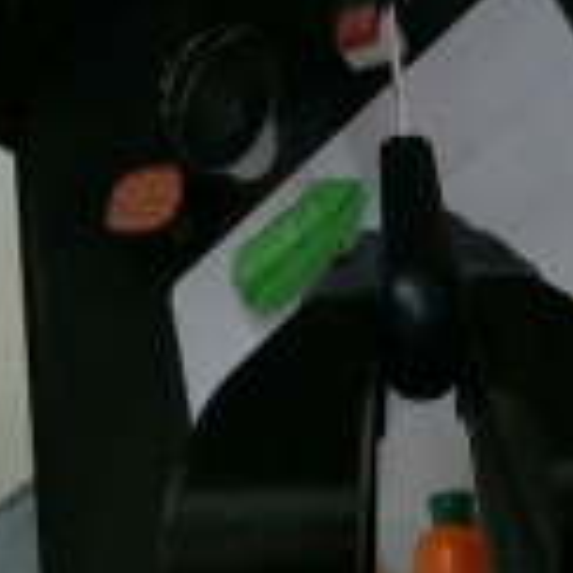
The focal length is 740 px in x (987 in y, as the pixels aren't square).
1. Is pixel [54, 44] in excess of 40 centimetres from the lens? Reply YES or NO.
YES
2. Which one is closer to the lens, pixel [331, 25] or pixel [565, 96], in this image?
pixel [565, 96]
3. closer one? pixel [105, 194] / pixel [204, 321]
pixel [204, 321]
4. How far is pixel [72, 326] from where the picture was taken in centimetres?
around 55.7 centimetres
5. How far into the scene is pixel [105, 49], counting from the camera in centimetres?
around 63.3 centimetres
